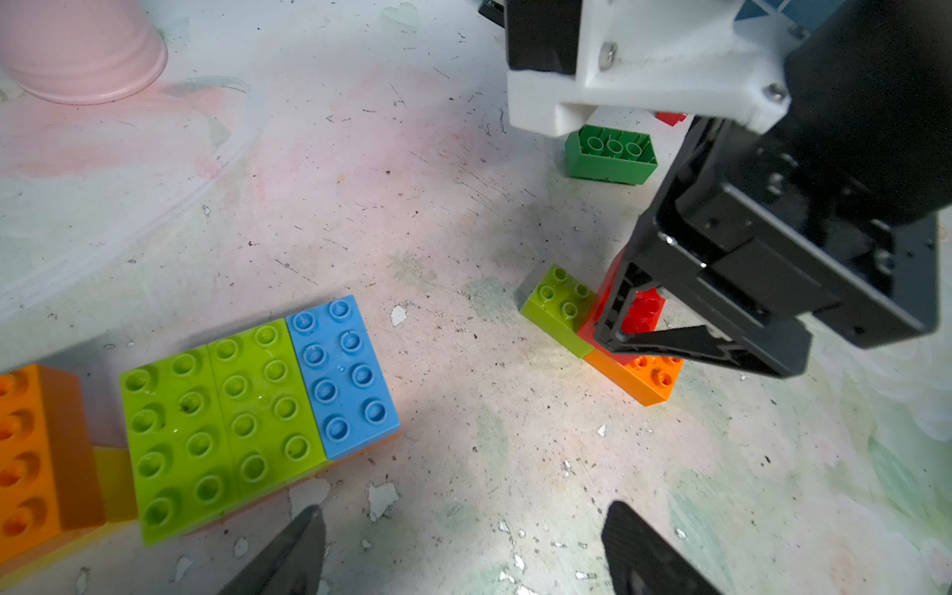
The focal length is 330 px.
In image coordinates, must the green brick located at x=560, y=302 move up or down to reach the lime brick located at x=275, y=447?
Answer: Down
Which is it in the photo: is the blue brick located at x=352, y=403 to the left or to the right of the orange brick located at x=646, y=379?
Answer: Left
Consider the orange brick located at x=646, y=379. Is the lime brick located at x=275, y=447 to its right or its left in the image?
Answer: Left
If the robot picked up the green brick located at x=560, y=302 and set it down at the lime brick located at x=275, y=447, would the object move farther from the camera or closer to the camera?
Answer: Closer
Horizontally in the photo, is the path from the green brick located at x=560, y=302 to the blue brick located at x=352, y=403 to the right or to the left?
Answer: Left
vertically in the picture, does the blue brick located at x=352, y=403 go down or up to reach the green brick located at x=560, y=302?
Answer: Up
